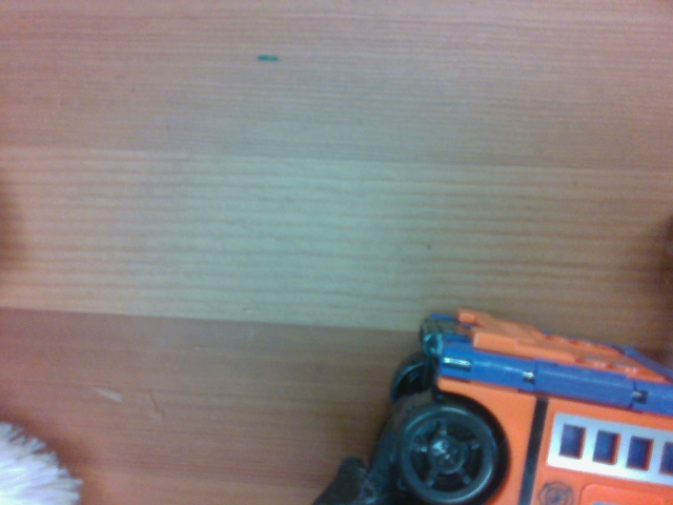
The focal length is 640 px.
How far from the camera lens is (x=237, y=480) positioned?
16.8cm

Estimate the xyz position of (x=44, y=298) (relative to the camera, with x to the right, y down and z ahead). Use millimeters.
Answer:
(-78, 14, 171)

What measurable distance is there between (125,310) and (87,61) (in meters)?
0.066

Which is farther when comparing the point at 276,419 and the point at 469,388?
the point at 276,419

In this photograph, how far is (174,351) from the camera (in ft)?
0.552

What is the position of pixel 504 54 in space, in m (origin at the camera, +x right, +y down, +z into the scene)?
(0.041, -0.047, 0.159)

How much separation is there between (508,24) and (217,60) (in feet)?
0.242

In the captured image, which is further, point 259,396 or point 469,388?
point 259,396

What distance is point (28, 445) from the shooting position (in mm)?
169

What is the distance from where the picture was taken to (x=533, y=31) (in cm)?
15.8

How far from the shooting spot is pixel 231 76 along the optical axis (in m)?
0.165

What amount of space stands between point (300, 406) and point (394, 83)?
8.6 centimetres

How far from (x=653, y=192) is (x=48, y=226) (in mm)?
154

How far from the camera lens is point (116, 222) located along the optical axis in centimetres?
16.9

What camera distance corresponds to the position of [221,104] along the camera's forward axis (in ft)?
0.542

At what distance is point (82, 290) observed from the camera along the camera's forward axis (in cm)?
17.0

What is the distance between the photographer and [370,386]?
0.164 metres

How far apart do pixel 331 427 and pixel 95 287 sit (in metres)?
0.072

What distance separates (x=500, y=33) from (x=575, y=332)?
0.076 meters

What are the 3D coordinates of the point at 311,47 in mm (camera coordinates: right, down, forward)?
(-7, -50, 163)
